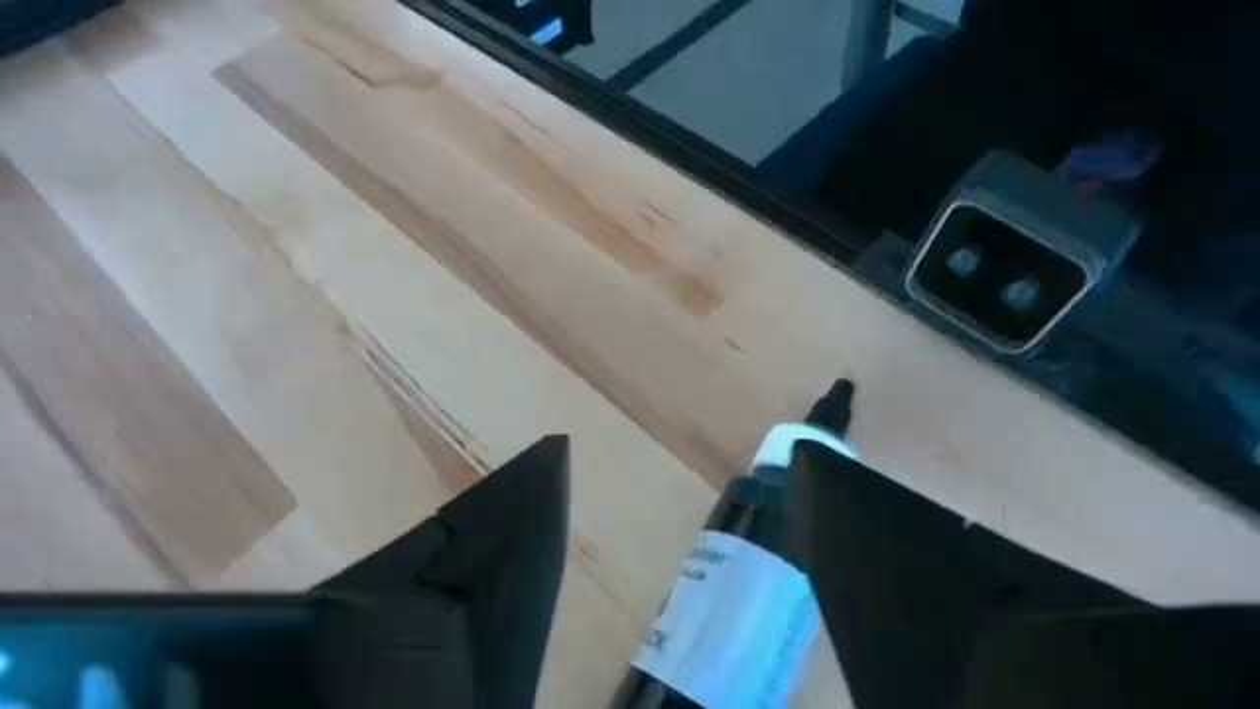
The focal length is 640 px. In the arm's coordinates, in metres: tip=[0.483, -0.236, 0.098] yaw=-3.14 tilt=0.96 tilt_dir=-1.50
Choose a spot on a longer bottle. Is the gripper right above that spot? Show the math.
Longer bottle: at (745, 580)
Where the gripper would land: (698, 564)
Gap right in the image ~ 0.010 m
Gap up in the image ~ -0.005 m
Image right, in the arm's axes = (cos(yaw), sin(yaw)) = (cos(-3.14), sin(-3.14)) = (-1.000, -0.002)
Image up, in the arm's axes = (-sin(yaw), cos(yaw)) = (0.002, -1.000)
Move = gap right * image right + gap up * image up = 0.010 * (-1.000, -0.002) + (-0.005) * (0.002, -1.000) = (-0.010, 0.005) m
Target = tip + move = (0.483, -0.236) + (-0.010, 0.005) = (0.473, -0.231) m
Distance to move = sqrt((-0.010)**2 + 0.005**2) = 0.011 m
Lined up (within 0.02 m)? 0.011 < 0.02, so yes
